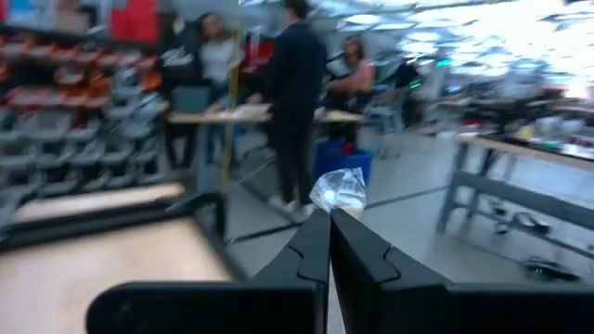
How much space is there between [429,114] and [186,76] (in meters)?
4.21

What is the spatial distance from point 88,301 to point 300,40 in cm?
189.7

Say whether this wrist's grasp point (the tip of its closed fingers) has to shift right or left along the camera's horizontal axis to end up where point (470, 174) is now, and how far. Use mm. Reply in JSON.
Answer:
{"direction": "right", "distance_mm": 1292}

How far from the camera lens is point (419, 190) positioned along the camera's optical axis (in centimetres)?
331.8

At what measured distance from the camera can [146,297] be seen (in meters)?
0.04

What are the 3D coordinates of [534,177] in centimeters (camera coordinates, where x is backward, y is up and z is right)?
(-316.4, -9.3, 250.7)

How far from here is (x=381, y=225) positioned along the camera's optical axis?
97.09 inches

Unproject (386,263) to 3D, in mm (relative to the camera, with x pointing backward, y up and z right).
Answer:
(-65, -21, 19)

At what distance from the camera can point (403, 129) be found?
201.67 inches

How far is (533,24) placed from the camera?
154.87 inches

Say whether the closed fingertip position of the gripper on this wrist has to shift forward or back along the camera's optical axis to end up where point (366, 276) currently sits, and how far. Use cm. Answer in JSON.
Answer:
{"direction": "back", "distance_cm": 4.5}

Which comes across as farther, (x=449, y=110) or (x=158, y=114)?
(x=449, y=110)

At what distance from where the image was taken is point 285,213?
250.2 centimetres

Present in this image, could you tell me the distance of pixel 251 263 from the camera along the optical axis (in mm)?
1823

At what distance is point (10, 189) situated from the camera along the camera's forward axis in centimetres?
168.7

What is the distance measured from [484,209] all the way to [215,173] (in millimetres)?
2515

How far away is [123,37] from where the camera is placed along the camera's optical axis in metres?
1.81

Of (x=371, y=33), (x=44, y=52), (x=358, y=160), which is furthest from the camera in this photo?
(x=371, y=33)

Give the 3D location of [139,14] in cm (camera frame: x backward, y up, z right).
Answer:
(-181.4, 94.2, -96.6)

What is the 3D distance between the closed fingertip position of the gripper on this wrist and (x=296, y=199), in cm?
245.3

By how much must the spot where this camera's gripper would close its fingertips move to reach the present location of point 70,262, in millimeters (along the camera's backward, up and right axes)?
(-351, -126, -364)

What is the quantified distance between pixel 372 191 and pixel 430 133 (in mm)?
2573

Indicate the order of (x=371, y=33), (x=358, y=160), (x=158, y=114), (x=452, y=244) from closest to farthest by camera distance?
1. (x=158, y=114)
2. (x=452, y=244)
3. (x=358, y=160)
4. (x=371, y=33)

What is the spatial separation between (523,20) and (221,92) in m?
4.17

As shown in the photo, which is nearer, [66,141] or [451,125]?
[66,141]

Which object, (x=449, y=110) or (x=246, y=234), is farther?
(x=449, y=110)

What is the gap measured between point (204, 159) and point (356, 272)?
2656mm
